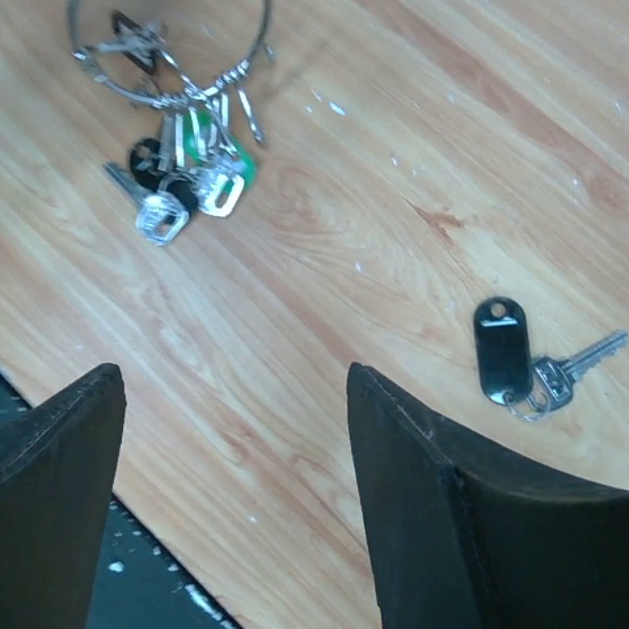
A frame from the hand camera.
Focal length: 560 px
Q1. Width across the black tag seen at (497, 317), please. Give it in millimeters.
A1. 22mm.

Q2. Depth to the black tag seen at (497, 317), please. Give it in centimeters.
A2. 25.4cm.

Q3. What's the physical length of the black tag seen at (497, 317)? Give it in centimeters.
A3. 4.7cm.

